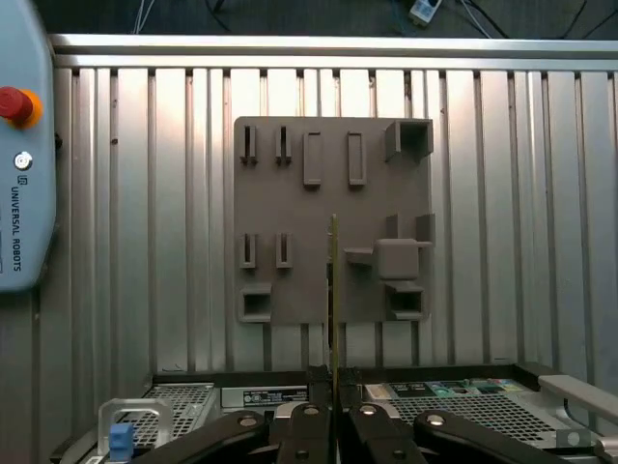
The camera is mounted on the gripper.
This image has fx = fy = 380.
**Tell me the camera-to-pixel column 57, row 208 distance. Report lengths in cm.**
~39.5 cm

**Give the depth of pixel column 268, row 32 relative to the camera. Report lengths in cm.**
~126.8 cm

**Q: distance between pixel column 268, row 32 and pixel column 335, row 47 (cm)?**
~98.7 cm

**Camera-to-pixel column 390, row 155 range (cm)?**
~39.2 cm

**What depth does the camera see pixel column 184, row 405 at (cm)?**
~33.9 cm

